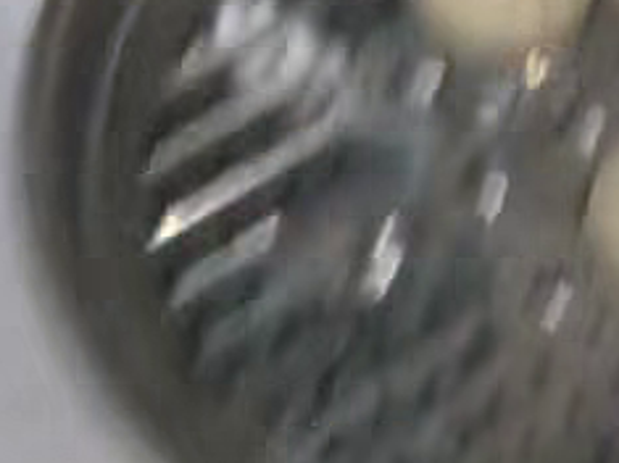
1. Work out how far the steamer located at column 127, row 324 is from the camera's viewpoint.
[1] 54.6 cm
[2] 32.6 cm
2
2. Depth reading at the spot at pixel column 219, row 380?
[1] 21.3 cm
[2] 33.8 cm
2
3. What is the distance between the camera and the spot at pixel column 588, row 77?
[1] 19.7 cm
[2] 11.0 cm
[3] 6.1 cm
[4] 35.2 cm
4
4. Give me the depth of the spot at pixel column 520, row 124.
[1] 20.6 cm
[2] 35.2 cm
2
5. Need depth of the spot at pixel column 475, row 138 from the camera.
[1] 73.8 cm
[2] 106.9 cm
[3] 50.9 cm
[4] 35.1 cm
4
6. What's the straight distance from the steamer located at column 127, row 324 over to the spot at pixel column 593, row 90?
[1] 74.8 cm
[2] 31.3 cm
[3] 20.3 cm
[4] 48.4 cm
3
